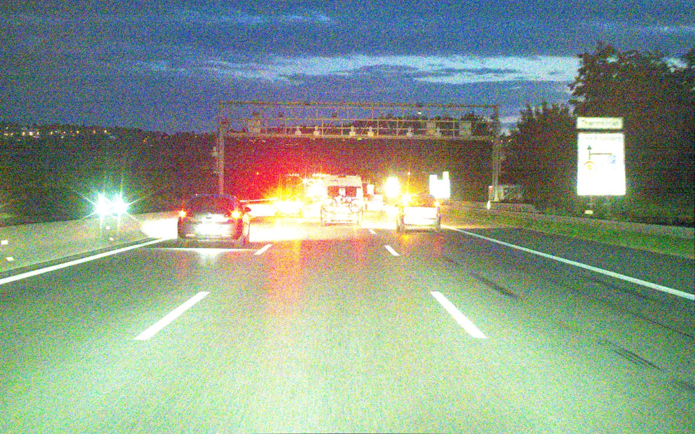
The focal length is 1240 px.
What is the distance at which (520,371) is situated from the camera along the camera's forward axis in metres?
10.5

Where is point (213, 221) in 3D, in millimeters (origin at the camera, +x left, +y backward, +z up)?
(3414, -32131, -235)

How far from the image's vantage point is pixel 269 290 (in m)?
18.8

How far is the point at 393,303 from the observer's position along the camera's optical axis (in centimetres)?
1683

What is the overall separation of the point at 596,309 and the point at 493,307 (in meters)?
1.38

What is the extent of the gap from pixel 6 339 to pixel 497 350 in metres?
4.88

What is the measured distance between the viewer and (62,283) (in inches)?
782

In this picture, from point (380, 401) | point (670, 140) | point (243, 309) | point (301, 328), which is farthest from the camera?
point (670, 140)

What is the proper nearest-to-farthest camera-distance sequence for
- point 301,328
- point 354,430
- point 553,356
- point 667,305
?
point 354,430 < point 553,356 < point 301,328 < point 667,305

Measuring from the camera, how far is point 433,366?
35.7 feet

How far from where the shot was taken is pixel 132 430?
7944 mm

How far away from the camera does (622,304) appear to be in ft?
56.2

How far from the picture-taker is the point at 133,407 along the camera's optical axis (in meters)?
8.75

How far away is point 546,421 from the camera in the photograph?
26.9ft

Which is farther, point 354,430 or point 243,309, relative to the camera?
point 243,309

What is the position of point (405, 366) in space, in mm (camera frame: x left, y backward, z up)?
(-525, -10783, -1329)

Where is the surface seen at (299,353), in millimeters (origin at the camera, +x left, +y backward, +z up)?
(428, -11604, -1310)

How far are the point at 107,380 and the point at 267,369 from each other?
1395mm

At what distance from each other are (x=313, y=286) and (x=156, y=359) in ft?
28.7

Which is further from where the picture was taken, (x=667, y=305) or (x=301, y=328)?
(x=667, y=305)

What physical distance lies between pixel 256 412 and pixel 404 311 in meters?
7.38

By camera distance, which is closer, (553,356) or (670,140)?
(553,356)

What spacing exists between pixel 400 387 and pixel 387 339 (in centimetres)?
325
